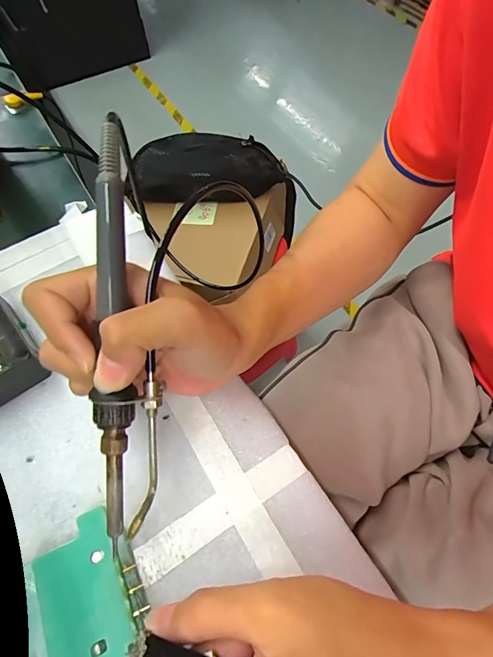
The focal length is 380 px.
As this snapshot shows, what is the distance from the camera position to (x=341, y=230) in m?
0.33

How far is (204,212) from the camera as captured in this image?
676 mm

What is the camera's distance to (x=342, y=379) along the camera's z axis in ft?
1.18

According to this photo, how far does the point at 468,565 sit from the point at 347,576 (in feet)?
0.58

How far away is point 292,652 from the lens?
140 millimetres

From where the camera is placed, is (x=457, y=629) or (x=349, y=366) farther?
(x=349, y=366)

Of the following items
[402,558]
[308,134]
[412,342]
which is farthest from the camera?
[308,134]

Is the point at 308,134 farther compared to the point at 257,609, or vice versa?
the point at 308,134

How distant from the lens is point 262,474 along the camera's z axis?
0.23m

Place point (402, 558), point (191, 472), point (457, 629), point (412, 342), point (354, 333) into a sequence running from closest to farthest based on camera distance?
point (457, 629) → point (191, 472) → point (402, 558) → point (412, 342) → point (354, 333)

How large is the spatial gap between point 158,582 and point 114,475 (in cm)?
6.6

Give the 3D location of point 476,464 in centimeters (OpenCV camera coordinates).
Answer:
(20.7, 12.2, 34.0)

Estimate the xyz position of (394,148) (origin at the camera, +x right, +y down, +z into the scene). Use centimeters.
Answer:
(12.0, -14.6, 30.7)

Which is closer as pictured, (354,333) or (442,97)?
(442,97)

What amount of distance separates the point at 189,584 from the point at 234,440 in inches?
3.09

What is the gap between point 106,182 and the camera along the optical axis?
17.7 centimetres

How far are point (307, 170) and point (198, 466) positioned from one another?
1.90m

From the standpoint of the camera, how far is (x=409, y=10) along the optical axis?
6.552 ft

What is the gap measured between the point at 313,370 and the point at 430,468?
14.1 centimetres

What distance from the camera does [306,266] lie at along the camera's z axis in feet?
0.95

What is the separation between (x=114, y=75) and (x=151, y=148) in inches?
53.48

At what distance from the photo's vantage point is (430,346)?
36.6 cm

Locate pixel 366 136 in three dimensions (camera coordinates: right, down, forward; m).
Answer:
(0.618, -0.989, 1.946)
